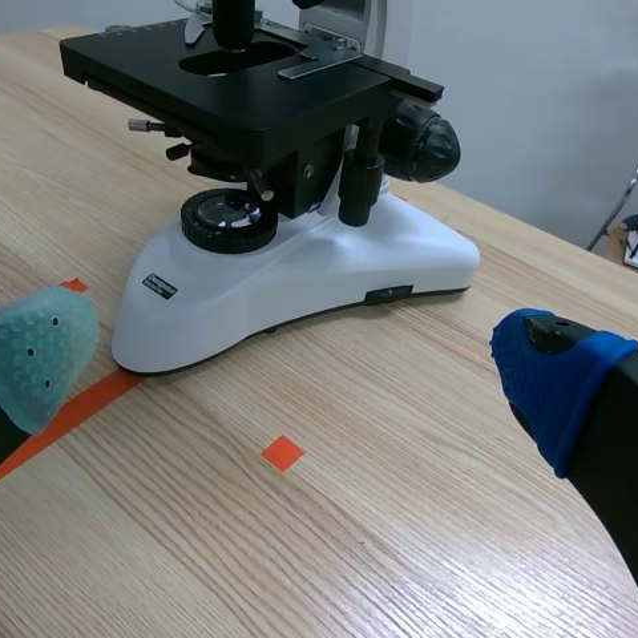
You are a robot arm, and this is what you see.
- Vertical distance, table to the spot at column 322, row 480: 0 mm
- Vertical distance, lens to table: 277 mm
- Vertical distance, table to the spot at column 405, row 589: 0 mm
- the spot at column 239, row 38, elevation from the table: 194 mm
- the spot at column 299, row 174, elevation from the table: 116 mm
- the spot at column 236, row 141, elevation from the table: 177 mm
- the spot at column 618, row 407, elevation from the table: 218 mm
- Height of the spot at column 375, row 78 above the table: 186 mm
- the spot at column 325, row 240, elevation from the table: 63 mm
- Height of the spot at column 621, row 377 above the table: 222 mm
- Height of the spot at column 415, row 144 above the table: 131 mm
